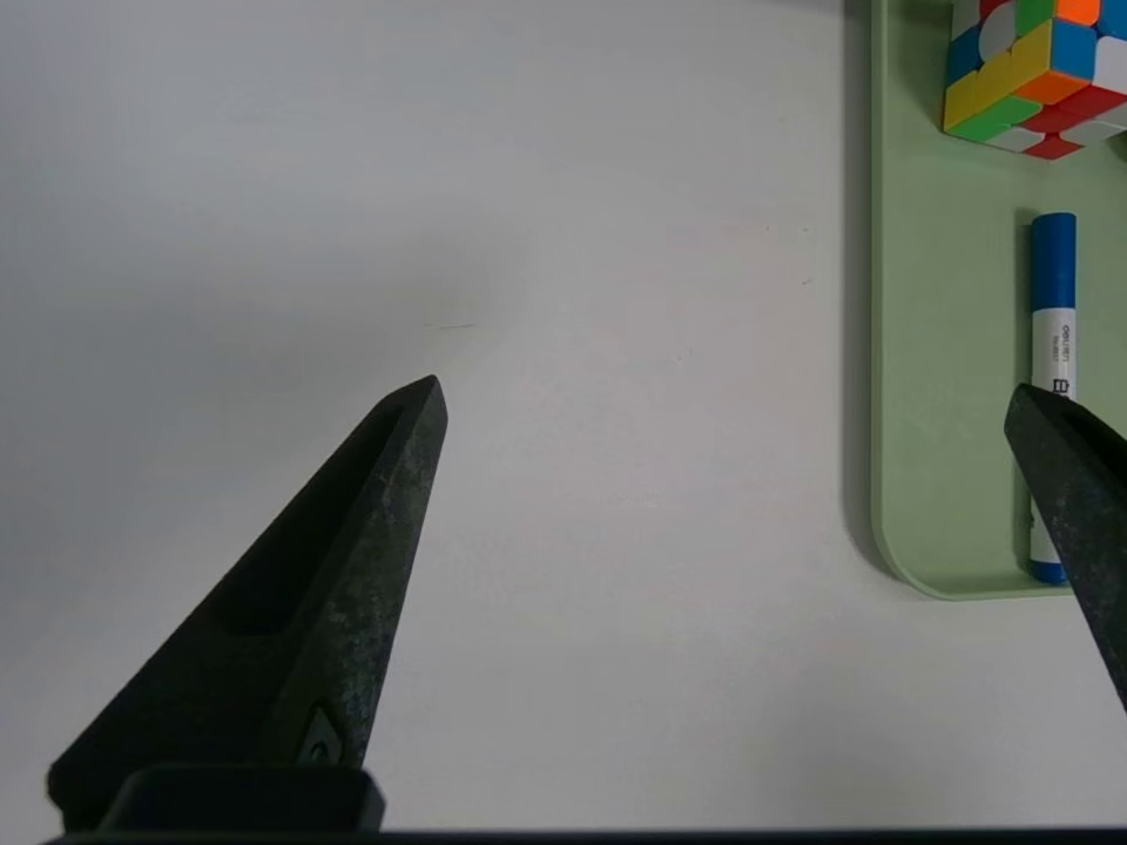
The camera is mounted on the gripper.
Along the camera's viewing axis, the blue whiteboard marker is 11.6 inches out.
